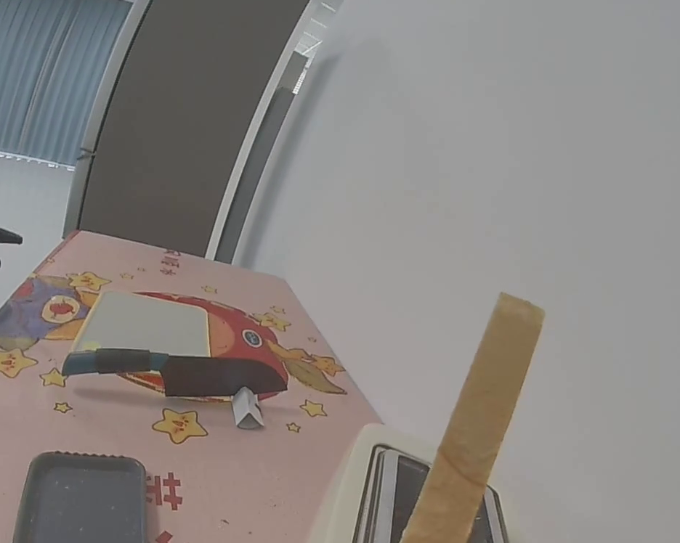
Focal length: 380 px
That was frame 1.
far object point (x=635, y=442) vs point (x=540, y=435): point (x=540, y=435)
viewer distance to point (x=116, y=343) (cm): 49.9
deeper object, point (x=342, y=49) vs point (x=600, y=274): point (x=342, y=49)
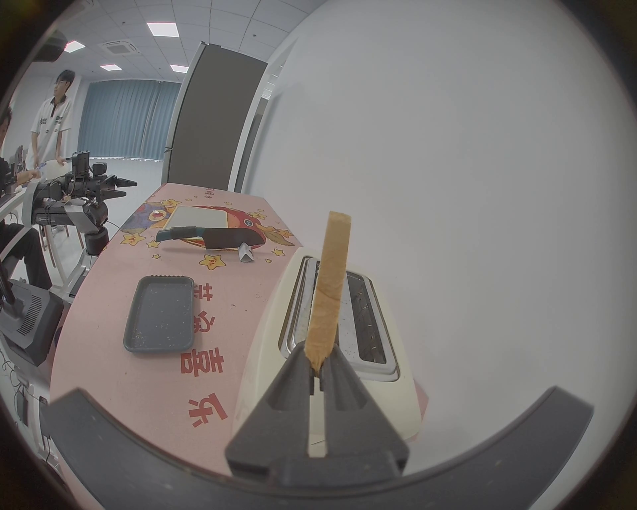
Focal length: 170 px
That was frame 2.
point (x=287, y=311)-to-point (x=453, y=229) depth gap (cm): 11.8
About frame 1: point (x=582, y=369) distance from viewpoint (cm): 32.2
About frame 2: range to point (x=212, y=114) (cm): 84.1
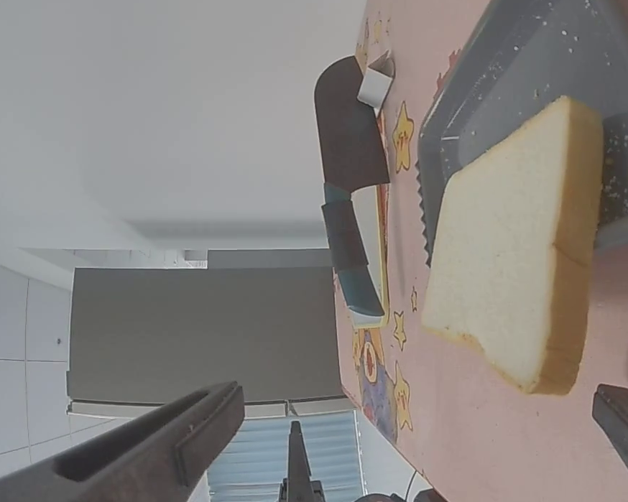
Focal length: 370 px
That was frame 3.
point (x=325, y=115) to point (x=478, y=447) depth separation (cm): 18.3
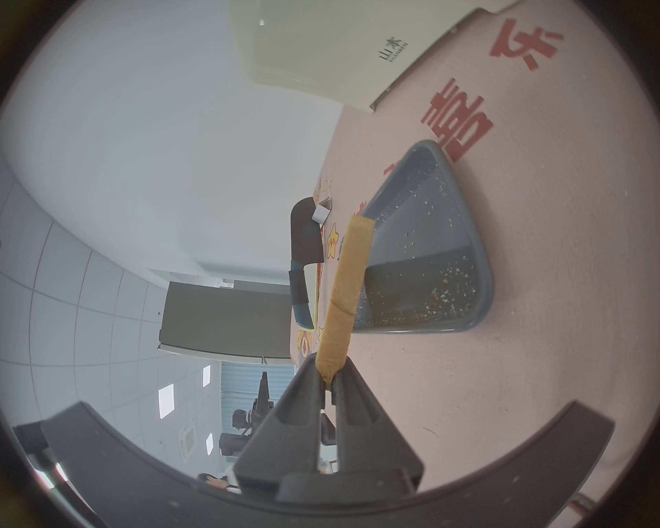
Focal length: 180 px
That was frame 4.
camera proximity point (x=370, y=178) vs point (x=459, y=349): point (x=459, y=349)
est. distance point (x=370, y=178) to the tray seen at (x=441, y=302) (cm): 15.5
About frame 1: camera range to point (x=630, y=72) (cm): 36.5
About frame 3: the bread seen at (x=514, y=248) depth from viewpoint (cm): 9.8
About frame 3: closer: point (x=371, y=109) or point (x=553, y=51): point (x=553, y=51)
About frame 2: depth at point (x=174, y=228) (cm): 32.5
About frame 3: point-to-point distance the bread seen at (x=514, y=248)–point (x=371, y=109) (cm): 31.5
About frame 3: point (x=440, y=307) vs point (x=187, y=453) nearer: point (x=187, y=453)
